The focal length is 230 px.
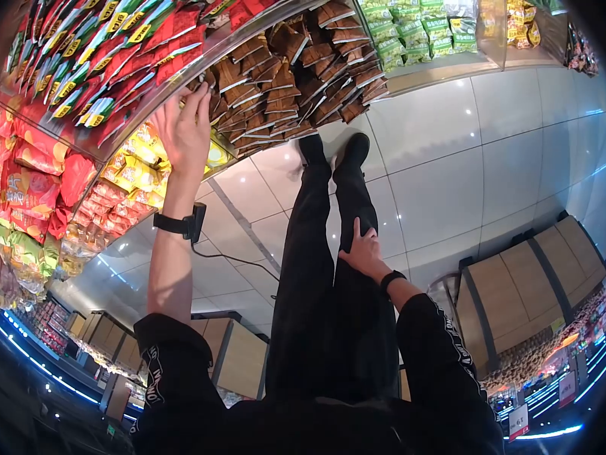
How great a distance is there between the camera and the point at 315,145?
3.503 ft

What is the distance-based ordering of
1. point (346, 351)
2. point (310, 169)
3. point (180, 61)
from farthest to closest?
1. point (310, 169)
2. point (346, 351)
3. point (180, 61)

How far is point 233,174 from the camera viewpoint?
121.3 centimetres

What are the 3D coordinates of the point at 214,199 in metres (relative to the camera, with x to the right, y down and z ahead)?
(-0.544, -0.173, 1.352)

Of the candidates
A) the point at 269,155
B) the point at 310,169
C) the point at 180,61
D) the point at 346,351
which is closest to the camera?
the point at 180,61

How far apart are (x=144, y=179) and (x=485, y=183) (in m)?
1.58

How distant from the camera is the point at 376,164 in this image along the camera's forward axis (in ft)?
3.57

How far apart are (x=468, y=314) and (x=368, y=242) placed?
53.57 inches

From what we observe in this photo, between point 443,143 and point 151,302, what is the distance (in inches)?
50.25

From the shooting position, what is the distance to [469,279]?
1.33 meters

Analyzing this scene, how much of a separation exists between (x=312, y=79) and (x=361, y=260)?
1.413ft

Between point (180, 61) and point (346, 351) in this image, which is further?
point (346, 351)

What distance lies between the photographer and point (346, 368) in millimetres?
416

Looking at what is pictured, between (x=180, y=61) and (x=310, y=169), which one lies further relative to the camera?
(x=310, y=169)

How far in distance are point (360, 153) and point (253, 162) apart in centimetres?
55.3

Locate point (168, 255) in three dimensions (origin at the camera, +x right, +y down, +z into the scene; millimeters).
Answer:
(-195, 41, 295)

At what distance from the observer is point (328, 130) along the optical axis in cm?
102.9

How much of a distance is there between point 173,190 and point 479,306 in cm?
165.9

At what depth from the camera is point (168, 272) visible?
11.40 inches

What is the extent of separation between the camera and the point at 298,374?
0.43 m

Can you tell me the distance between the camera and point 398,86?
37.8cm

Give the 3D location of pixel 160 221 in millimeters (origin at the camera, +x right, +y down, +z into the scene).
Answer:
(-216, -9, 304)
